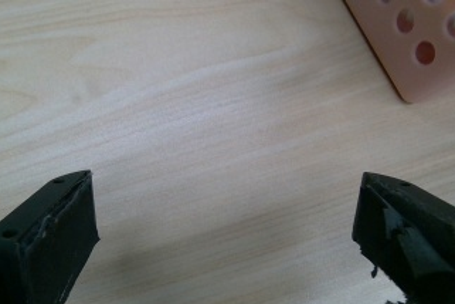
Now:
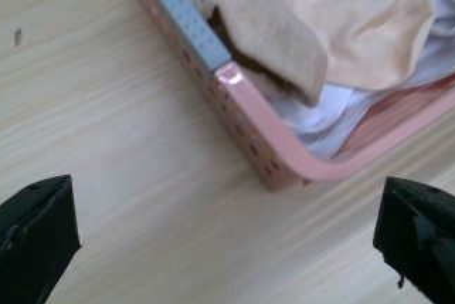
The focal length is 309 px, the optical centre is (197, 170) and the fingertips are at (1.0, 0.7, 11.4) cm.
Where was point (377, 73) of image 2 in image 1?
out of view
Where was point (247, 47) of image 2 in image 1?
out of view
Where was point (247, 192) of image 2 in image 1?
[366, 97]
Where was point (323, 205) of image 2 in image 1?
out of view
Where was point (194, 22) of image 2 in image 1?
out of view
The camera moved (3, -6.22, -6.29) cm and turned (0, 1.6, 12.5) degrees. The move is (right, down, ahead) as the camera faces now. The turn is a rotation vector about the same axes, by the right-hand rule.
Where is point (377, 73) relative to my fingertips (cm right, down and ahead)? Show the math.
In image 1: out of view, so can't triangulate
Depth by eye: about 19.6 cm
Right of the camera: about 11.6 cm
Down from the camera: about -6.3 cm
Offset = (right, down, depth) - fingertips = (11.6, -6.3, 19.6) - (1.0, 0.7, 11.4) = (10.6, -7.0, 8.2) cm
If I closed now, would that point be between the fingertips? no
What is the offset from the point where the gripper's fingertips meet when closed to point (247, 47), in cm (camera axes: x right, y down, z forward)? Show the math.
In image 1: out of view, so can't triangulate
Depth by eye: about 17.1 cm
Right of the camera = (x - centre x) * depth / focal length = (247 - 197) * 17.1 / 309 = 2.8 cm
Down from the camera = (y - centre y) * depth / focal length = (47 - 170) * 17.1 / 309 = -6.8 cm
Offset = (right, down, depth) - fingertips = (2.8, -6.8, 17.1) - (1.0, 0.7, 11.4) = (1.8, -7.5, 5.7) cm
If I closed now, would that point be between the fingertips? no
